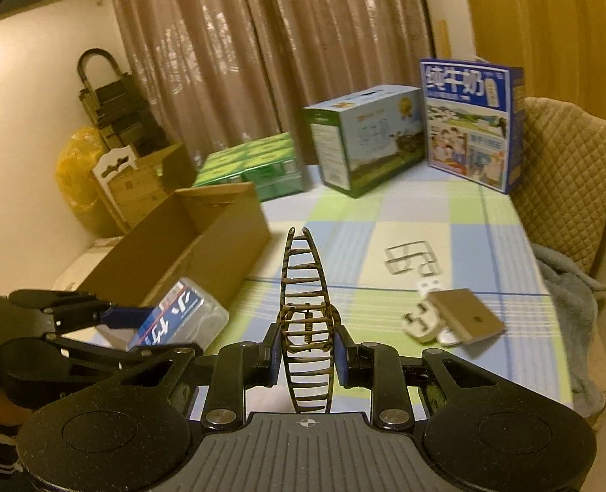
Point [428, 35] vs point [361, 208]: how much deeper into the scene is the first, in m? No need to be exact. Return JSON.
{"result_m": 0.44}
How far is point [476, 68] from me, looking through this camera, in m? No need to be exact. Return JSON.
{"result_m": 0.43}
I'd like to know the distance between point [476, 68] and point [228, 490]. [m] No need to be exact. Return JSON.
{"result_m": 0.66}
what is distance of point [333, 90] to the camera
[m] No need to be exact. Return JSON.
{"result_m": 1.45}
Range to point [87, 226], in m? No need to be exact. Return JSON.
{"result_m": 1.50}
